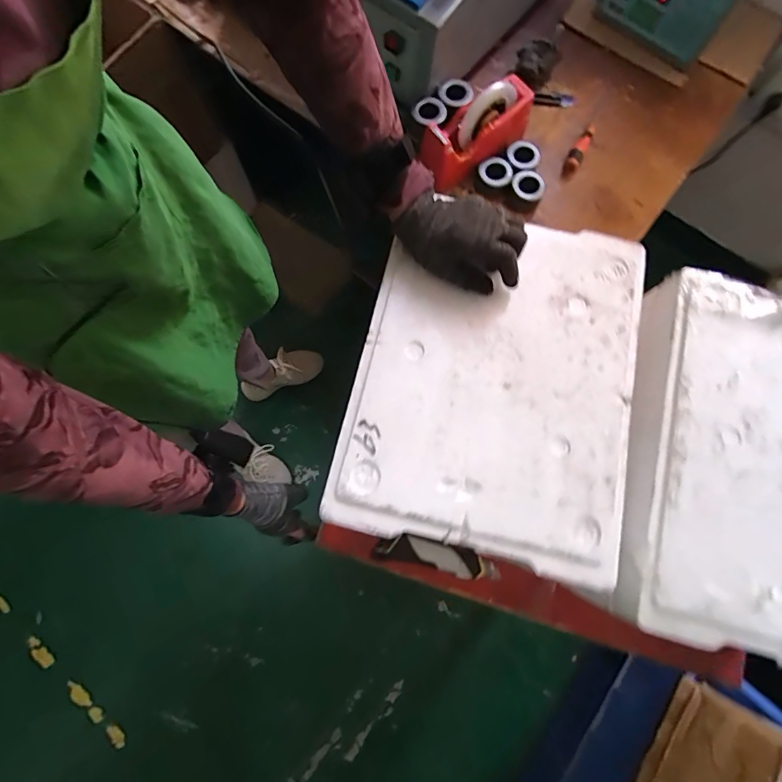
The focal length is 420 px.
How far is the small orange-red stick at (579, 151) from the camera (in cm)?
76.9
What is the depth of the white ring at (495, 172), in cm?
73.1
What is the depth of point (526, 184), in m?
0.727
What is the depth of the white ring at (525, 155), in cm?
74.4
